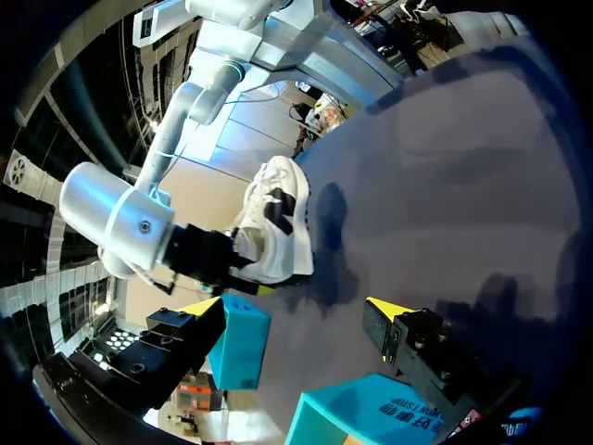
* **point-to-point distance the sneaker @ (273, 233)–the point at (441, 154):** 32.5 cm
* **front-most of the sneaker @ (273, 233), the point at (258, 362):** the sneaker @ (273, 233)
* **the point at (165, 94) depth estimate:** 317.0 cm
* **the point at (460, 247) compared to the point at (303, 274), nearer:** the point at (460, 247)
